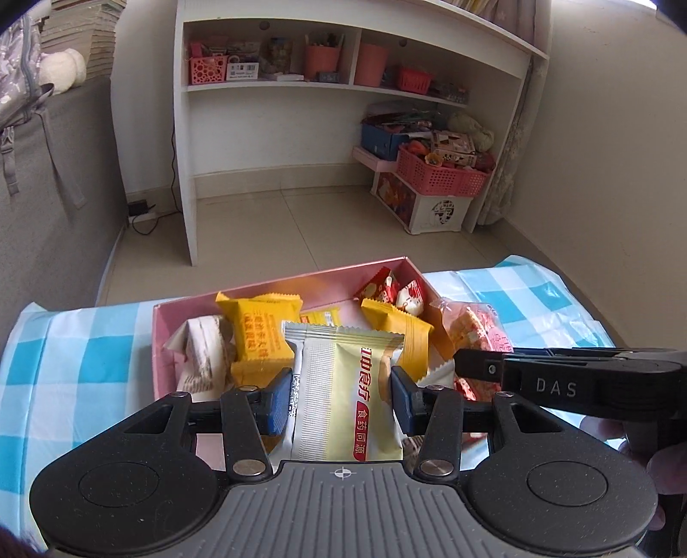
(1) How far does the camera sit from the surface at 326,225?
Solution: ~103.0 centimetres
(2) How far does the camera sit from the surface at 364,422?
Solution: ~12.8 centimetres
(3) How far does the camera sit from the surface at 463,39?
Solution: ~58.8 centimetres
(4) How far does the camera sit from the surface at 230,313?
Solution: ~22.9 centimetres
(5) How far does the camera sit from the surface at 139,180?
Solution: ~86.5 centimetres
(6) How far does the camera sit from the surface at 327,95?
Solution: ~97.1 centimetres
